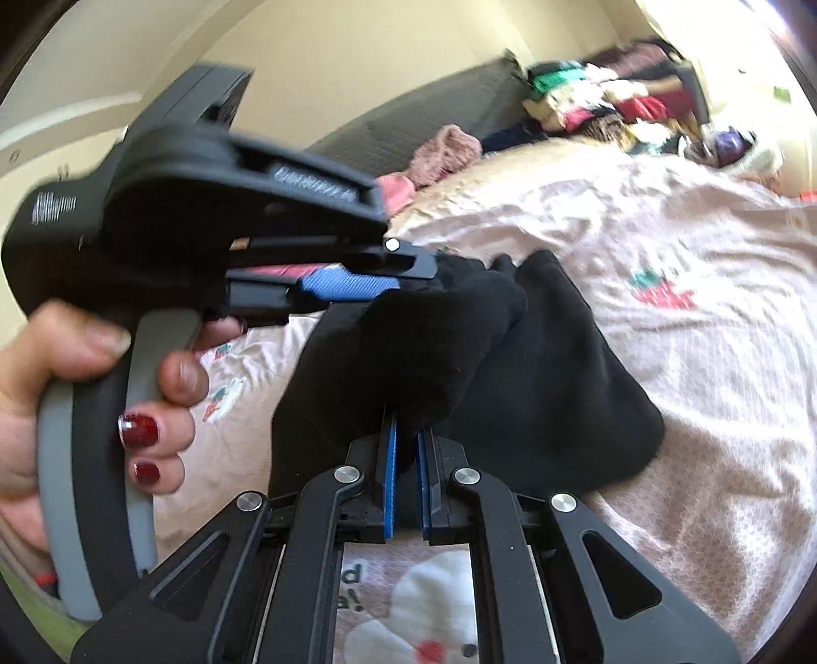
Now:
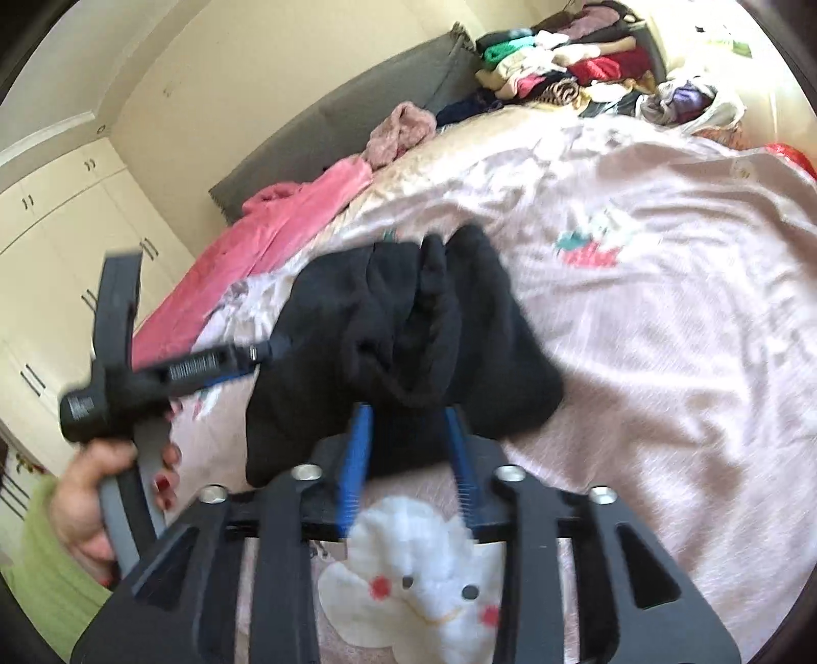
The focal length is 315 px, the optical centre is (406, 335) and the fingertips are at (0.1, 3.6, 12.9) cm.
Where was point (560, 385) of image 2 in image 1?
[662, 432]
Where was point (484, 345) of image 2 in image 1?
[575, 384]
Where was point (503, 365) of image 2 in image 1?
[597, 408]
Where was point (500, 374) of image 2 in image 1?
[594, 418]
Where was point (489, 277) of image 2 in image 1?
[573, 309]
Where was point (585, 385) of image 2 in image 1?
[682, 434]
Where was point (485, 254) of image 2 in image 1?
[562, 284]
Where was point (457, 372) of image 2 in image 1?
[544, 407]
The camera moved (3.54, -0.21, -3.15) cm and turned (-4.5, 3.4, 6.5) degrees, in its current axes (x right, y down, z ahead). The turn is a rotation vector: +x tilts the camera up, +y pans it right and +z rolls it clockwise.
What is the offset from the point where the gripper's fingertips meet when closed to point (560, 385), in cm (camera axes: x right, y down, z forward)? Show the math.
In image 1: (662, 432)
Lens distortion: too large to triangulate
Depth ~ 14.3 cm
Right of the camera ~ 7.8 cm
Down from the camera ~ 2.5 cm
From the fingertips = (right, down, depth) - fingertips = (7.8, 2.5, 14.3) - (0.1, 3.6, 12.9) = (7.7, -1.1, 1.4) cm
Between the fingers? no
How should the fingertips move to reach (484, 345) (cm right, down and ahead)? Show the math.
In image 1: (575, 384)
Lens distortion: too large to triangulate
Depth ~ 18.7 cm
Right of the camera ~ 4.8 cm
Down from the camera ~ 0.6 cm
From the fingertips = (right, down, depth) - fingertips = (4.8, 0.6, 18.7) - (0.1, 3.6, 12.9) = (4.7, -3.0, 5.8) cm
Between the fingers? no
